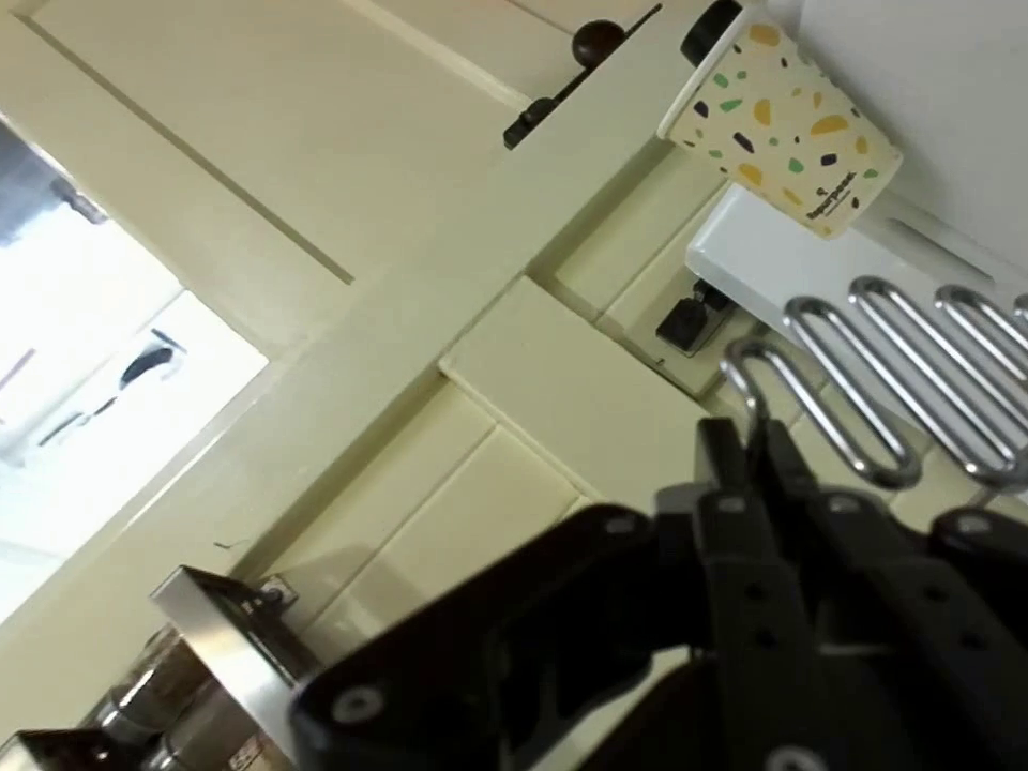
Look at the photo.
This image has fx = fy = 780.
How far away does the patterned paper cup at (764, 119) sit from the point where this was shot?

39.8 cm

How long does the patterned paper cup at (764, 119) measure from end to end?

11.4 cm

